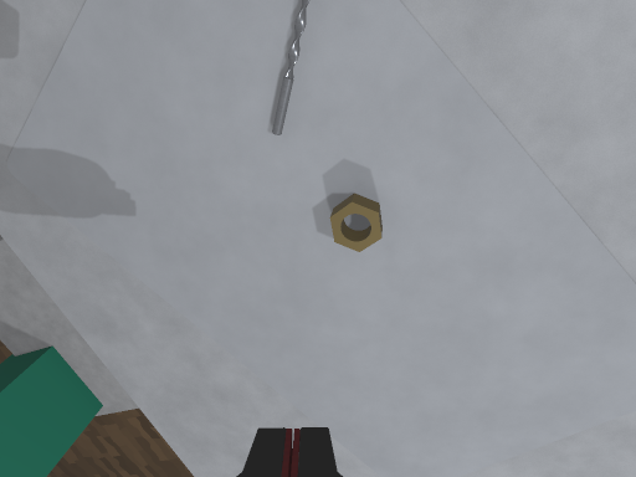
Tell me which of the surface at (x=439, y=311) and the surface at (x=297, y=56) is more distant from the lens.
The surface at (x=439, y=311)
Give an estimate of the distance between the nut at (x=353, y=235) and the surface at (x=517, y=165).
~5.2 inches
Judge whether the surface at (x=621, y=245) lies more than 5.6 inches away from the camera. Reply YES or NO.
YES
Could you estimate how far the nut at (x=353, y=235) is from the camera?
~12.7 inches
